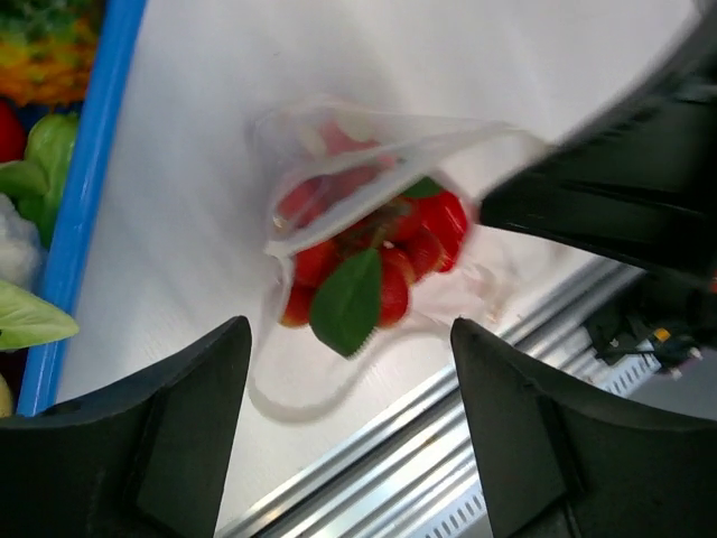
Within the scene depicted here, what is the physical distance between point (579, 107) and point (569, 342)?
267mm

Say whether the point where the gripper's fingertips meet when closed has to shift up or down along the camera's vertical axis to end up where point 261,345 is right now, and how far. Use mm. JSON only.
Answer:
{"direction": "down", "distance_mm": 47}

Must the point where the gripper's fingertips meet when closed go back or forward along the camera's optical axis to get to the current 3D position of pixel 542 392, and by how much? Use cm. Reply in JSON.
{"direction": "back", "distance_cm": 6.4}

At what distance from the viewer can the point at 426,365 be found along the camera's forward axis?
450mm

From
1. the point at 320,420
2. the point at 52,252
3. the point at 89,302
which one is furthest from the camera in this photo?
the point at 320,420

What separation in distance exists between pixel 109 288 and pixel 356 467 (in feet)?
0.935

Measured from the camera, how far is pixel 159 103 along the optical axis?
365mm

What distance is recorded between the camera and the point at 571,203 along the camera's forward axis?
0.171 meters

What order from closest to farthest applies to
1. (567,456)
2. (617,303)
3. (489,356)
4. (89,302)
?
(567,456)
(489,356)
(89,302)
(617,303)

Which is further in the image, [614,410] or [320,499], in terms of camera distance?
[320,499]

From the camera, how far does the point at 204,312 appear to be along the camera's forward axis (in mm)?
385

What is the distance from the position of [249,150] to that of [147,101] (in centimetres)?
9.0

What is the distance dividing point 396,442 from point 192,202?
30.5 cm

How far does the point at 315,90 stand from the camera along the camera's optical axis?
40.1cm

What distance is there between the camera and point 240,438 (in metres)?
0.401

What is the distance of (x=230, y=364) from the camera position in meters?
0.125

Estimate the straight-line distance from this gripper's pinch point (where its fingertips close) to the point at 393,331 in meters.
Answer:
0.293

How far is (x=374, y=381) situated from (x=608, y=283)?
30.5 centimetres

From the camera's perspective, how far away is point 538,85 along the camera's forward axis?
1.538ft

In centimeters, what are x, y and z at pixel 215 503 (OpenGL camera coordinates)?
(-3.8, -6.1, -11.5)

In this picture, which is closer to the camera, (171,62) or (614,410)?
(614,410)

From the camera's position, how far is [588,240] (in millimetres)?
174

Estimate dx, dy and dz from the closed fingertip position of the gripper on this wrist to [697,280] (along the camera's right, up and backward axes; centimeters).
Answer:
(12.2, 1.7, -0.4)

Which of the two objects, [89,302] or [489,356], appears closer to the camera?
[489,356]

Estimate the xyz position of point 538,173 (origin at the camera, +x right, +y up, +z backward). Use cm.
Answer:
(7.0, 3.9, -17.0)

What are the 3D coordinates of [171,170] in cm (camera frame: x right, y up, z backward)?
(-16.1, 8.7, -37.1)

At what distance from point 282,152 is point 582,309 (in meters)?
0.376
